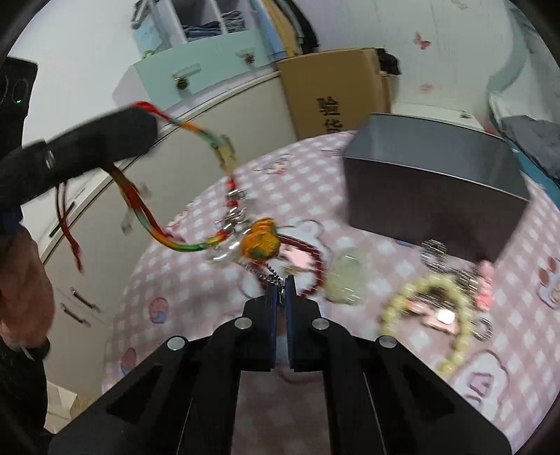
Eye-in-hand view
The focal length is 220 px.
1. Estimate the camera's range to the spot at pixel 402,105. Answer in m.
roughly 1.137 meters
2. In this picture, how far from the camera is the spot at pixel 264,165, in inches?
roughly 11.7 inches
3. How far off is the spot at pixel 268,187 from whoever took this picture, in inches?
roughly 10.0 inches
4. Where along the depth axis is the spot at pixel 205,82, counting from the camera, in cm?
roughly 71.1 centimeters
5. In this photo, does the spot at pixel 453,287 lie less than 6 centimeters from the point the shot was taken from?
no
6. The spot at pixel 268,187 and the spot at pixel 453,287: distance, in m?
roughly 0.214 meters
